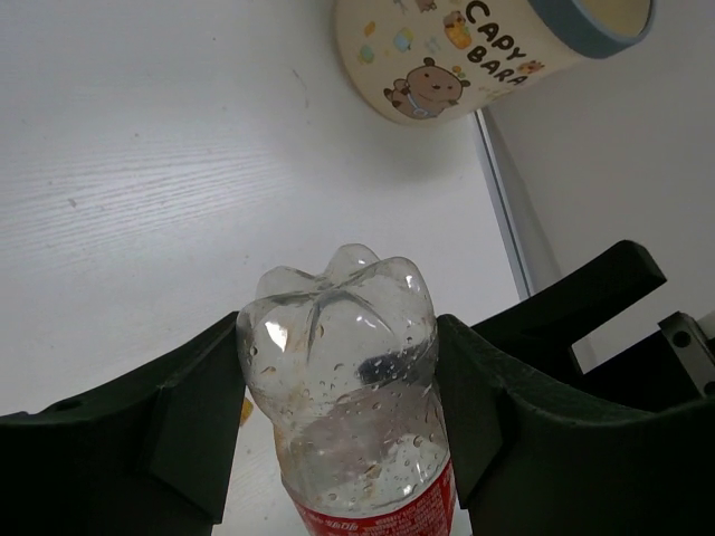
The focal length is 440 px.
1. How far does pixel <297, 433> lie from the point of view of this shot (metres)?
0.136
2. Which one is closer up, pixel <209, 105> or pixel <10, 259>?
pixel <10, 259>
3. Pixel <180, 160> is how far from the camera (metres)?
0.385
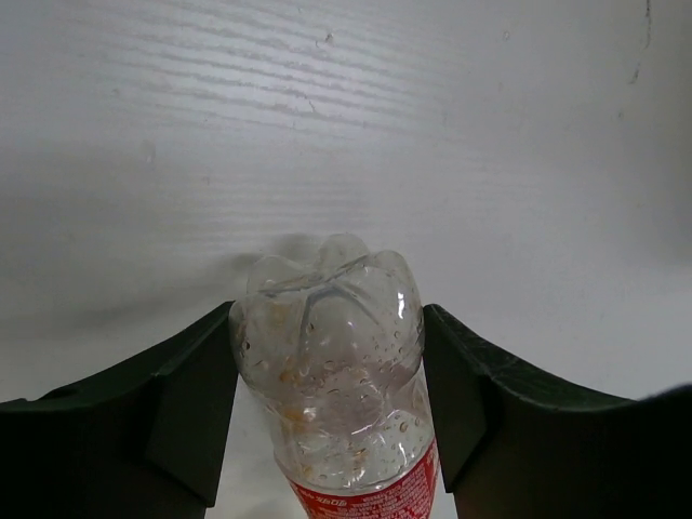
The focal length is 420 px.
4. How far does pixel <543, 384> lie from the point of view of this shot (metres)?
0.077
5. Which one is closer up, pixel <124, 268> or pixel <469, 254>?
pixel <124, 268>
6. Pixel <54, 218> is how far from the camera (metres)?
0.134
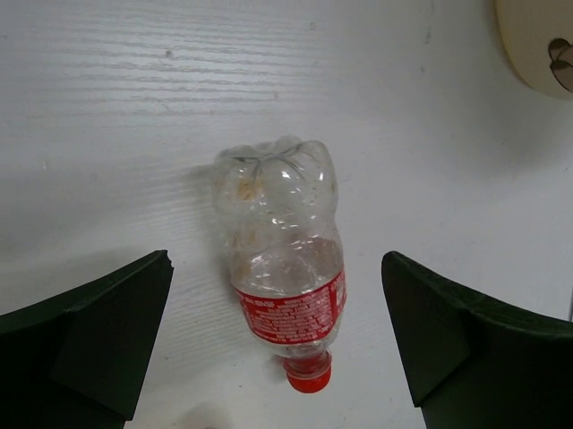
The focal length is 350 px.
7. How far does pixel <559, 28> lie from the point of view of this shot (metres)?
0.233
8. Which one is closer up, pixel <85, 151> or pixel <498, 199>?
pixel <85, 151>
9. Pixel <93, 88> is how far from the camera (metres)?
0.160
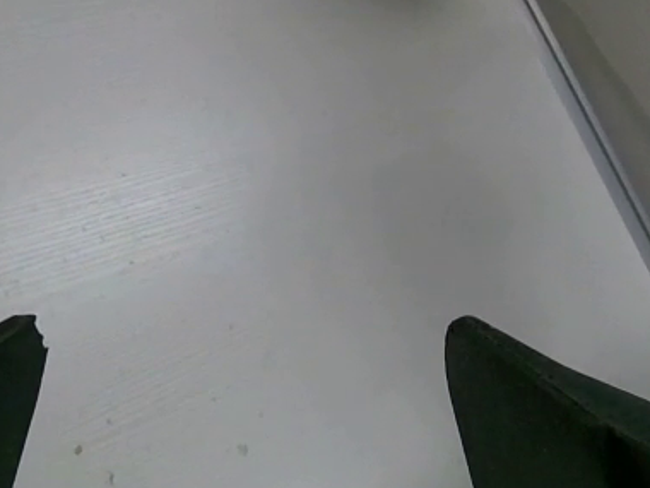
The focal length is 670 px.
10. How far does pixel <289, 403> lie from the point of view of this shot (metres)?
0.469
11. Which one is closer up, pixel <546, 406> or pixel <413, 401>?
pixel <546, 406>
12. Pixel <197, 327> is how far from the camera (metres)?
0.454
